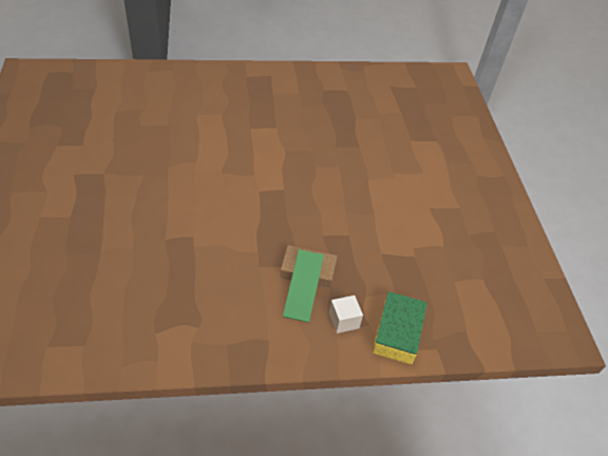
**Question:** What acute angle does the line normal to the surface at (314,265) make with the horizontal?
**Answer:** Approximately 74 deg

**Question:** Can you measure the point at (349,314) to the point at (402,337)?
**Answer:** Approximately 0.09 metres

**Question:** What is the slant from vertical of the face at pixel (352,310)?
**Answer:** Approximately 89 deg

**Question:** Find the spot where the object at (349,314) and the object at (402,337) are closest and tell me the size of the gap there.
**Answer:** Approximately 0.03 metres

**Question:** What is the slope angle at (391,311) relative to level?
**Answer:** Approximately 0 deg

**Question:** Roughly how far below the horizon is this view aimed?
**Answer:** Approximately 49 deg

